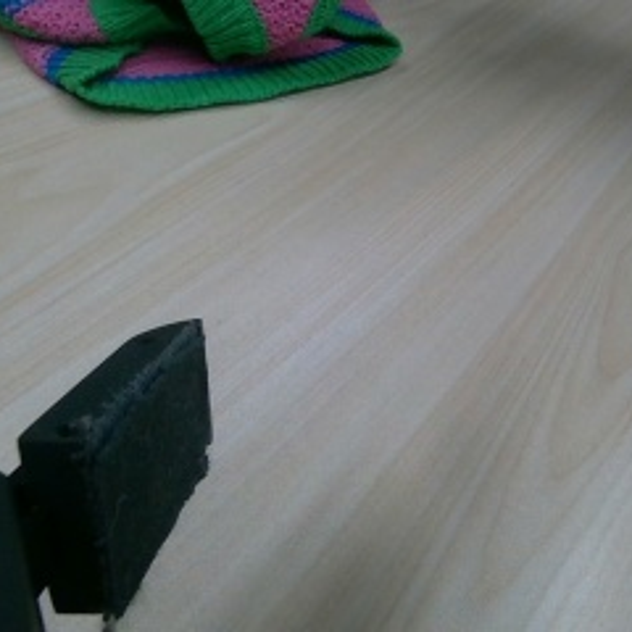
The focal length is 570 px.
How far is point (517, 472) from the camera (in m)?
0.159
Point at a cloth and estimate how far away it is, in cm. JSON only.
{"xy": [159, 56], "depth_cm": 23.6}
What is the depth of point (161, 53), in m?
0.237
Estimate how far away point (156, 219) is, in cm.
18.8
